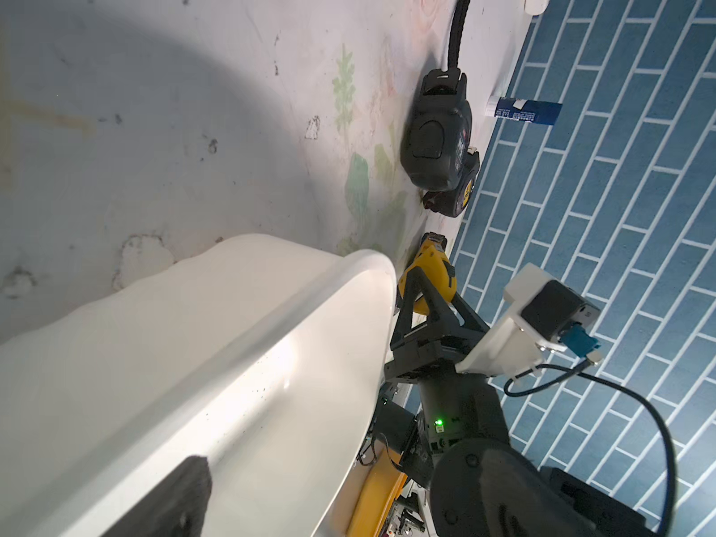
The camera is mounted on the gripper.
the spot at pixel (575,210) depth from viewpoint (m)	0.595
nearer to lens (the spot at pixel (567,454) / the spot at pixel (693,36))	spot at pixel (693,36)
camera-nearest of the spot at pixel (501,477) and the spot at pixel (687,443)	spot at pixel (501,477)
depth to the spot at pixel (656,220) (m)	0.544
